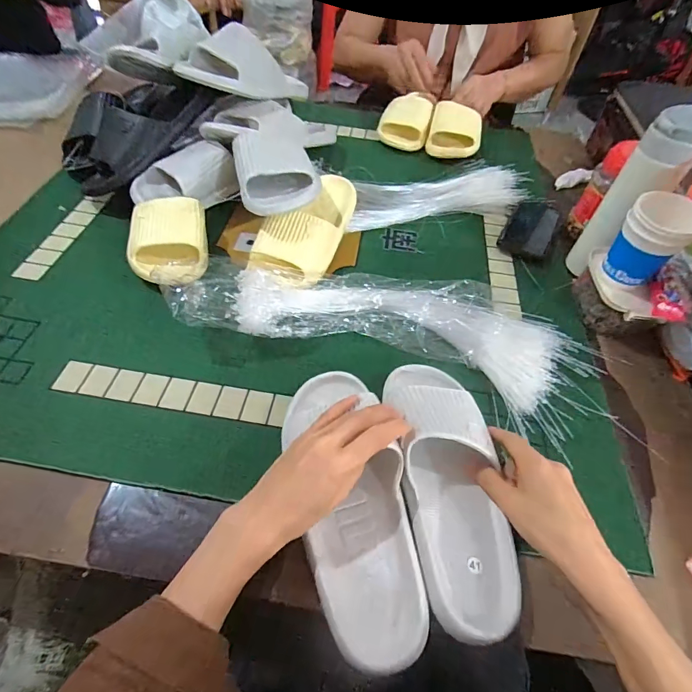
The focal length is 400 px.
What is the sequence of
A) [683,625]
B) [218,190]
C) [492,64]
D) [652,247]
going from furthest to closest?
[492,64] → [218,190] → [652,247] → [683,625]

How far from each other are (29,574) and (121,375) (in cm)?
26.9

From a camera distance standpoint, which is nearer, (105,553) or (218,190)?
(105,553)

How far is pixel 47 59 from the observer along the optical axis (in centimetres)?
98.3

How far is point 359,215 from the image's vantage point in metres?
0.661

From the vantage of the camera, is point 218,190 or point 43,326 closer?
point 43,326

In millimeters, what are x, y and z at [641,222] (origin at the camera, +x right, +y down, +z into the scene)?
(338, -141, 457)

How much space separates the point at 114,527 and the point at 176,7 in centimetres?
128.4

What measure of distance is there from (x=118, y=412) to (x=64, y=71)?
1.014 metres

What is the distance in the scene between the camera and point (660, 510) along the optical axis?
1.336 ft

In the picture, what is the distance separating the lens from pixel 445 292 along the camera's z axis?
50.3 cm

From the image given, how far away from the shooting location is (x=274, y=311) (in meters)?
0.480

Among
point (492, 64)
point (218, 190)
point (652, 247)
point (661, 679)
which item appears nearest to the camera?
point (661, 679)

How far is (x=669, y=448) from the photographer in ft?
1.465

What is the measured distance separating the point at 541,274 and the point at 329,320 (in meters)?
0.346

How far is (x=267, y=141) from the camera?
0.592 meters

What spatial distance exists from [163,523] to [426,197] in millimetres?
623

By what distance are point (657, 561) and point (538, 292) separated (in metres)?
0.348

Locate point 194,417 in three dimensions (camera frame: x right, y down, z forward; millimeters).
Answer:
(-170, 80, 446)

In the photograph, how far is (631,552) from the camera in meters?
0.375

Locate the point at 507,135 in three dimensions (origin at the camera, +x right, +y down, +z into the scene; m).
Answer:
(0.343, -0.448, 0.849)

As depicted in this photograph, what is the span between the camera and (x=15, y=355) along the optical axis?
47.9 cm

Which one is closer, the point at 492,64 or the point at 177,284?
the point at 177,284
